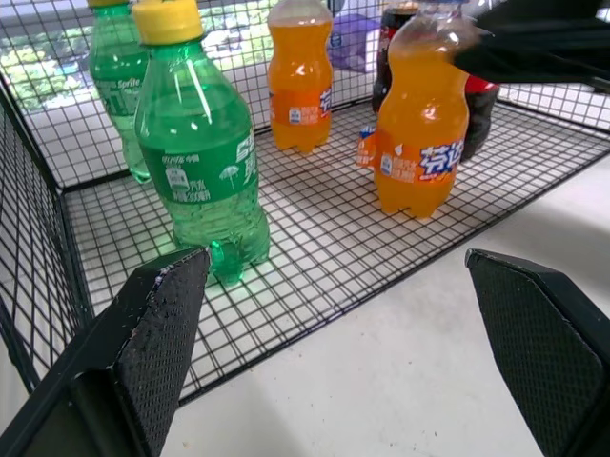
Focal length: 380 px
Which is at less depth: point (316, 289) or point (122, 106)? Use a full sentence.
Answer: In the comparison between point (316, 289) and point (122, 106), the closer to the camera is point (316, 289).
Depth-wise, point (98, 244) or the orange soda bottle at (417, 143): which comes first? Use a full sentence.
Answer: Of point (98, 244) and the orange soda bottle at (417, 143), the camera is closer to the orange soda bottle at (417, 143).
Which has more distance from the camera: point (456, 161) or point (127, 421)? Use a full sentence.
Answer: Given point (127, 421) and point (456, 161), the farther one from the lens is point (456, 161).
